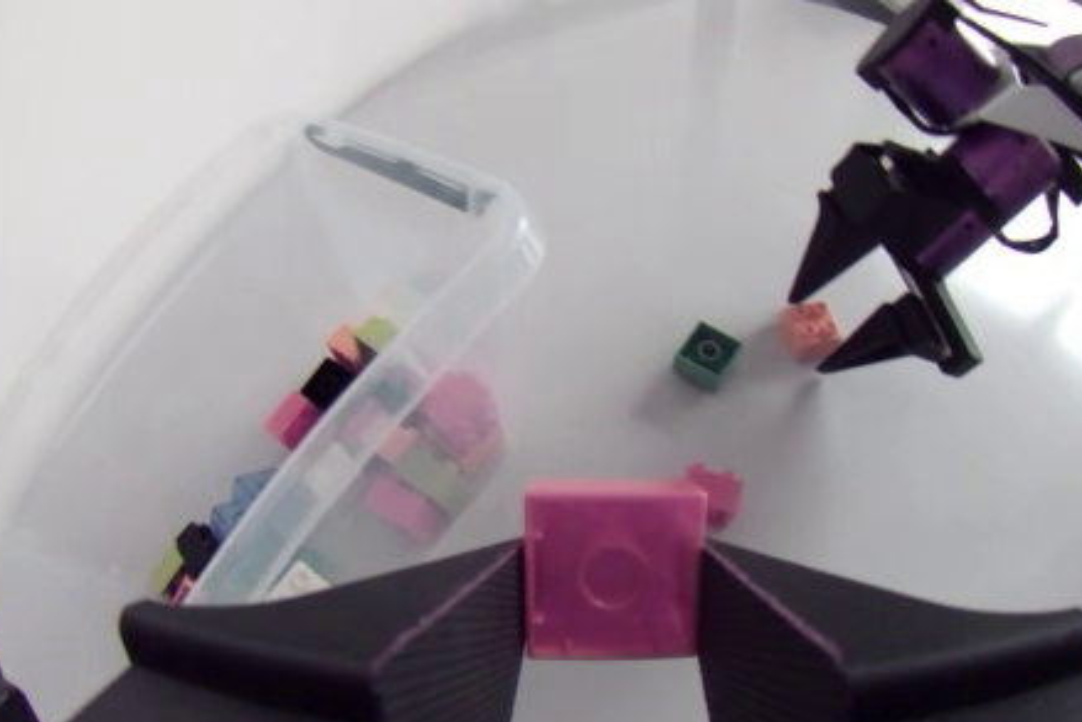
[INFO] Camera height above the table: 30 cm.
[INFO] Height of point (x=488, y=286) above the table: 17 cm.
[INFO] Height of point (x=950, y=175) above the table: 15 cm.
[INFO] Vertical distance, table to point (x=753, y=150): 0 cm.
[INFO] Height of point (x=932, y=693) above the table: 26 cm.
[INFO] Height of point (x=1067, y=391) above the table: 0 cm.
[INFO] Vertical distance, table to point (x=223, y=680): 26 cm.
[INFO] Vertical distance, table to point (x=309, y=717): 26 cm.
